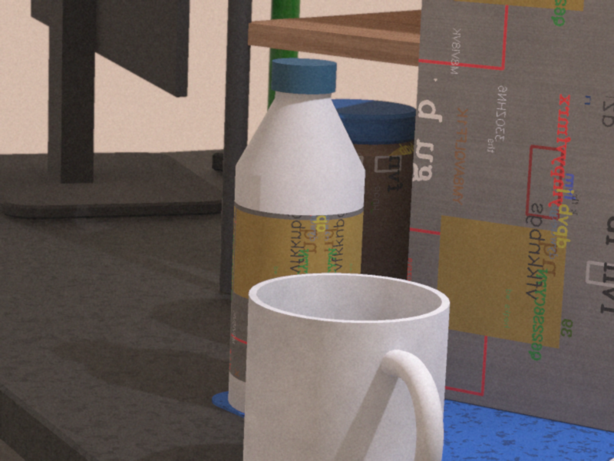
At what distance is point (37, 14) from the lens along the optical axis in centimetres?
154.5

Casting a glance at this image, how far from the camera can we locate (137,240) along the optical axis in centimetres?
118.4

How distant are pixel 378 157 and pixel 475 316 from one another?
0.312ft

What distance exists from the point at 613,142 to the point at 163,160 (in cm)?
69.6

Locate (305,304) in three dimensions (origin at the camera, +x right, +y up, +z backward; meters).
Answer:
(0.000, -0.031, -0.736)

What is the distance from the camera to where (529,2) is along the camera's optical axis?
2.624 feet

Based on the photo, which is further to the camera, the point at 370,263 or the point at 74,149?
the point at 74,149

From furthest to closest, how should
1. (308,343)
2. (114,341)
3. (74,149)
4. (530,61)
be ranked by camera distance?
(74,149)
(114,341)
(530,61)
(308,343)

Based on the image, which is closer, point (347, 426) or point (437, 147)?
point (347, 426)

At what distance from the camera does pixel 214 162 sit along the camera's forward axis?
1.459 m

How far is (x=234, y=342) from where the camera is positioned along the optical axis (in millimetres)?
824

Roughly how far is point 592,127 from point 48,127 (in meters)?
0.657

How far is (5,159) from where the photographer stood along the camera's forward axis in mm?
1416

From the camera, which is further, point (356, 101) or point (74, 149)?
point (74, 149)

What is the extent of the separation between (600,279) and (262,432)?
0.657ft

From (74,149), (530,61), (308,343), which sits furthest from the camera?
(74,149)

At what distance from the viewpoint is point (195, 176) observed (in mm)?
1375

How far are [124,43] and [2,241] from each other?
0.548 ft

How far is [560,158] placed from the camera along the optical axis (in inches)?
31.69

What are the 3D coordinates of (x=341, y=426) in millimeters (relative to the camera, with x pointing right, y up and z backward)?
(13, -75, -671)

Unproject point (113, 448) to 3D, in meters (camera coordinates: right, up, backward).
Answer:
(-0.085, -0.096, -0.770)

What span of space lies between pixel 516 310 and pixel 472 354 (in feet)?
0.109

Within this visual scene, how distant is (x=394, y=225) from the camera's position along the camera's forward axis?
0.883 metres
